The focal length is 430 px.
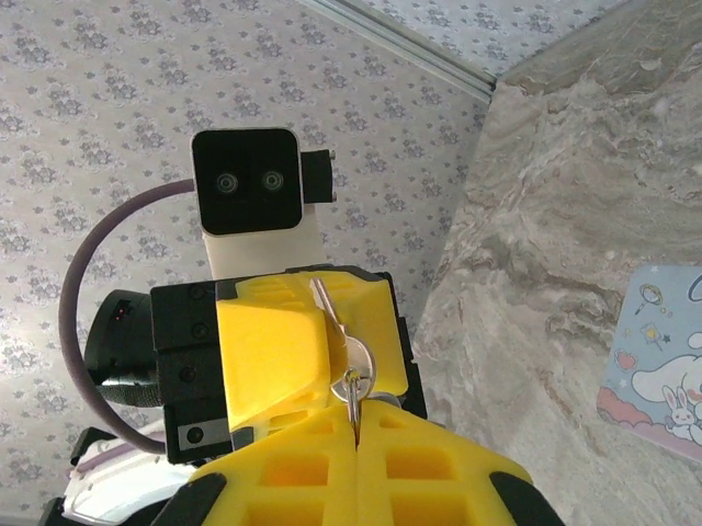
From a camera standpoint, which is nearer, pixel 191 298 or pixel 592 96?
pixel 191 298

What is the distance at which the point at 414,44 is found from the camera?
0.805 meters

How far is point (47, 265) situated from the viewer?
66.4 cm

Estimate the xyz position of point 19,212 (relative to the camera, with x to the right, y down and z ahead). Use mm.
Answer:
(-513, -77, 650)

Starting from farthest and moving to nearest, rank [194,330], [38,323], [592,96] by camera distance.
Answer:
[38,323] → [592,96] → [194,330]

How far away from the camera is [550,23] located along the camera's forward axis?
0.663 meters

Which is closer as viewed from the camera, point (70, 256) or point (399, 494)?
point (399, 494)

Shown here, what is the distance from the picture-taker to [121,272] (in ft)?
2.290

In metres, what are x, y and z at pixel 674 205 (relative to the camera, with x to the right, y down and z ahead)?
(0.313, -0.056, 0.413)

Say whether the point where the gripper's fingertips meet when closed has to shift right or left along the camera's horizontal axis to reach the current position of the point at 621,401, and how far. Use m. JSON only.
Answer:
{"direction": "right", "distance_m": 0.204}

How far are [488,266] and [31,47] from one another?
0.775 metres

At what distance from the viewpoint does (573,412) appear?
441mm

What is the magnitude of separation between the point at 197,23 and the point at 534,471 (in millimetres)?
818

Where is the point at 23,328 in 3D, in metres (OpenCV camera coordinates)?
(-0.512, 0.102, 0.658)

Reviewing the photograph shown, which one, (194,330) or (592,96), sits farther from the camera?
(592,96)

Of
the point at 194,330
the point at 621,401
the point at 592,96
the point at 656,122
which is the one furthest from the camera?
the point at 592,96

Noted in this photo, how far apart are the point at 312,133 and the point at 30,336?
0.568m

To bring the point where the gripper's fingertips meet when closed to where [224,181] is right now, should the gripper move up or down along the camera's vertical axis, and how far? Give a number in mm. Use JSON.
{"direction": "up", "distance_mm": 63}

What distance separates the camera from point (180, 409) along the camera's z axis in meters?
0.142

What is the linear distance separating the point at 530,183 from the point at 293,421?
2.003 feet

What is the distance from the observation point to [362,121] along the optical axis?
807 millimetres

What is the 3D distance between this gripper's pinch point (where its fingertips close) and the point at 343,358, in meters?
0.016

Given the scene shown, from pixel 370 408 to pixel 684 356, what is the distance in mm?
307

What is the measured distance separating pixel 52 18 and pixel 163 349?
30.07 inches

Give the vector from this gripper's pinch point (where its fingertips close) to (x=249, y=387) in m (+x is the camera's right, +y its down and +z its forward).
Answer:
(-0.026, -0.005, 0.010)

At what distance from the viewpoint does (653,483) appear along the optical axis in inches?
13.89

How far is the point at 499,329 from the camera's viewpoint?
58.7 centimetres
